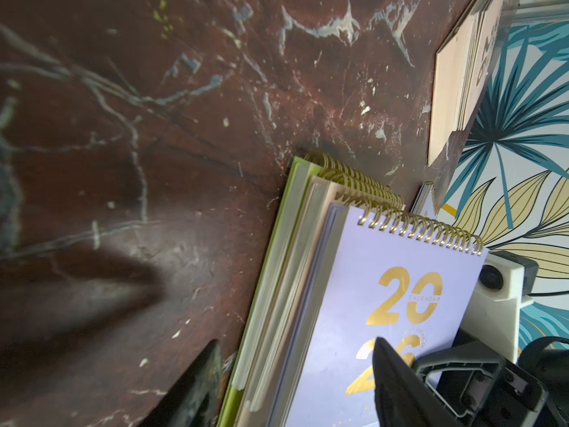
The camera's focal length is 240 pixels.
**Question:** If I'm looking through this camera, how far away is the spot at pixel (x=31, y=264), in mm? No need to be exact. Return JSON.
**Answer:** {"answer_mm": 72}

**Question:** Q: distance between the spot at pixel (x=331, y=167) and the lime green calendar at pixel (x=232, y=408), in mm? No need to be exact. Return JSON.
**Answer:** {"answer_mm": 159}

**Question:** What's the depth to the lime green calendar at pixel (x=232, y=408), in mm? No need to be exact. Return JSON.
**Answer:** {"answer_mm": 159}

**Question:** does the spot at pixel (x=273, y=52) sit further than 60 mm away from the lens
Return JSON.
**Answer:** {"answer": true}

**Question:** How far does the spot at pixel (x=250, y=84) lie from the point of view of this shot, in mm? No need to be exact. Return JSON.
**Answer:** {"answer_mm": 101}

